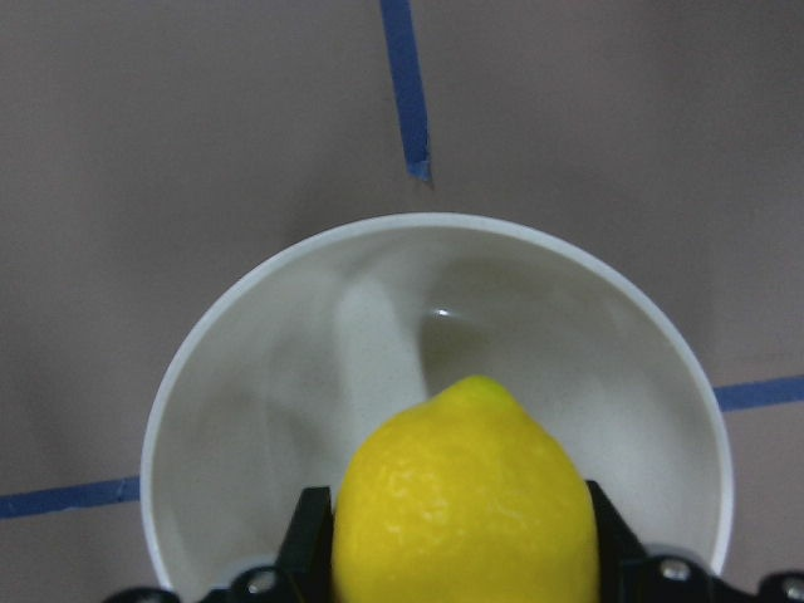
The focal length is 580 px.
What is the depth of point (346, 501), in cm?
12.8
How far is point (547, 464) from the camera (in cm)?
12.1
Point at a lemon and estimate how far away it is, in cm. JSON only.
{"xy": [465, 508], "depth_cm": 11.1}
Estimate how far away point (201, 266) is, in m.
0.21
